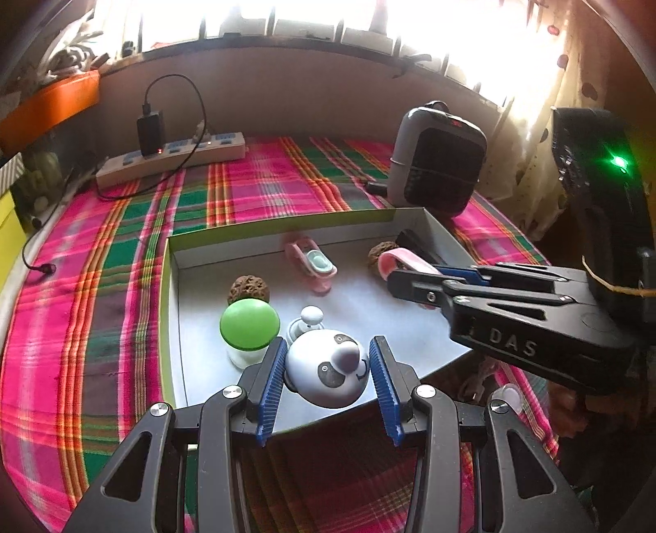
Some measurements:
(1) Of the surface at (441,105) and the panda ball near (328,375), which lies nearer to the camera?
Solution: The panda ball near (328,375).
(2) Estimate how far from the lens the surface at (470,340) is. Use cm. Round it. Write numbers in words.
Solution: Nine centimetres.
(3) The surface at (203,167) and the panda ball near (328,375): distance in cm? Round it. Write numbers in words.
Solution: Thirty-five centimetres.
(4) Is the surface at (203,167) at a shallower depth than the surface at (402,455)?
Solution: Nope.
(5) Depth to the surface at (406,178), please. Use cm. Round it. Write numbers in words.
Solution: Twenty-six centimetres.
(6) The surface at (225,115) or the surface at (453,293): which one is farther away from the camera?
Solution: The surface at (225,115).
